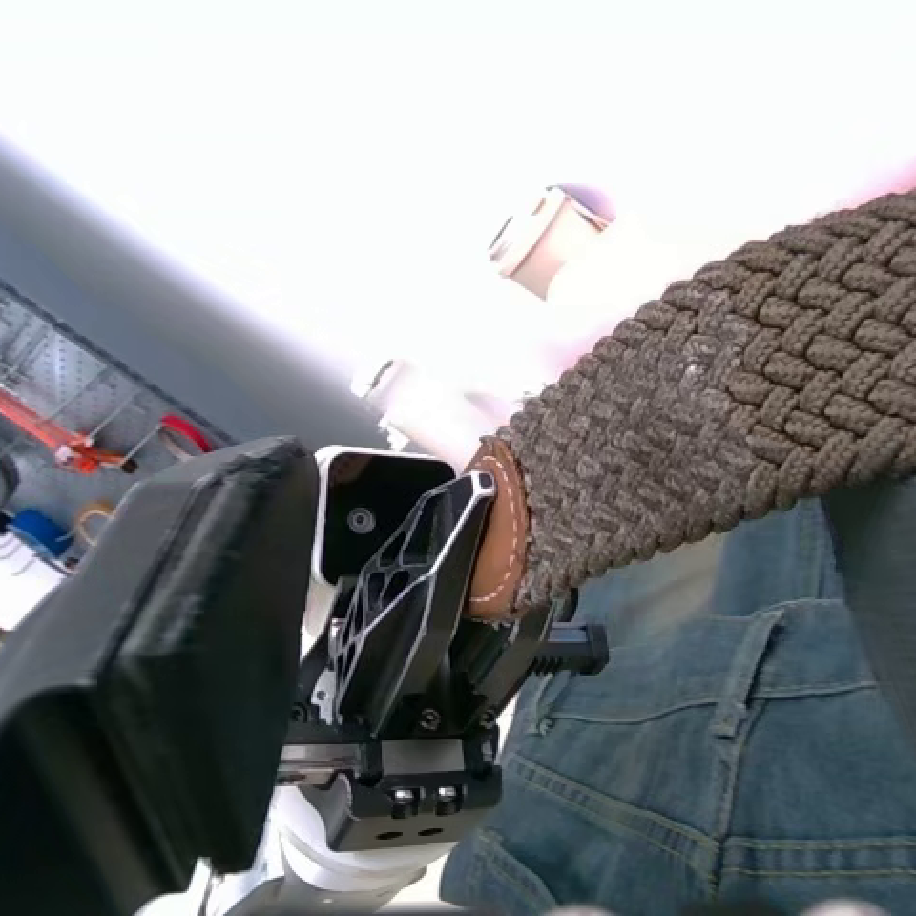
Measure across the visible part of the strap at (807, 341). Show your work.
True span: about 2.7 cm
Edges: (776, 235), (849, 484)
Apparent span = sqrt((849 - 776)^2 + (484 - 235)^2) = 259 px
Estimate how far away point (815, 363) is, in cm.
7.5
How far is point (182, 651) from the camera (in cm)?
5.8
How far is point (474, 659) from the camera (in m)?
0.163
